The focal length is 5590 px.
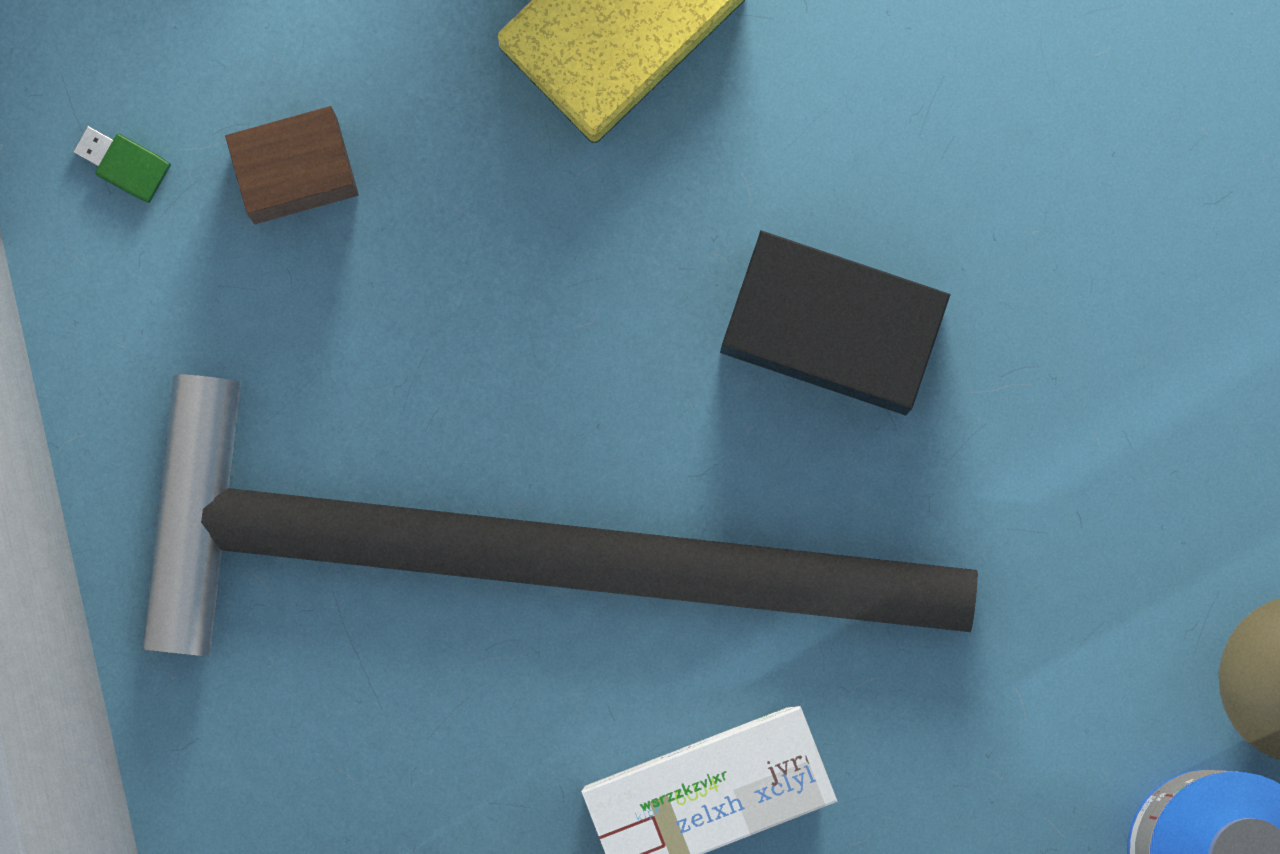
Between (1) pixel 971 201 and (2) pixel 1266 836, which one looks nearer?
(2) pixel 1266 836

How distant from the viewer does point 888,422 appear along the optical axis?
2.239 metres

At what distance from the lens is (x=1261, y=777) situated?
2116mm

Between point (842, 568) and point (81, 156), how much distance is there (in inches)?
13.62

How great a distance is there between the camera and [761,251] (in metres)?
2.188

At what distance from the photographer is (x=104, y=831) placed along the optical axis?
6.936 ft

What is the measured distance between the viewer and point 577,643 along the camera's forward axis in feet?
7.329

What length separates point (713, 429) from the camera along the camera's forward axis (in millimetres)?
2239

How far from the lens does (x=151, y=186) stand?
223.4cm

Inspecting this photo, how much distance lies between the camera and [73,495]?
2.237 m

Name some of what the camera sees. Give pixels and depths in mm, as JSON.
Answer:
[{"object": "hammer", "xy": [483, 547], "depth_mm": 2210}, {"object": "box", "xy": [834, 323], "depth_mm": 2186}]

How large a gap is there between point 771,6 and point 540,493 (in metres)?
0.217

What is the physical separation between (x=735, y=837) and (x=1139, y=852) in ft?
0.676

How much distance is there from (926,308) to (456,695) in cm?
24.5

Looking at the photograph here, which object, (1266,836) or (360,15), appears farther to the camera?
(360,15)

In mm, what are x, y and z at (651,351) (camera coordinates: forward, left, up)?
(2240, -5, 30)

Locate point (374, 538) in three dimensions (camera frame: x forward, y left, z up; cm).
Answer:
(221.0, 10.5, -4.4)
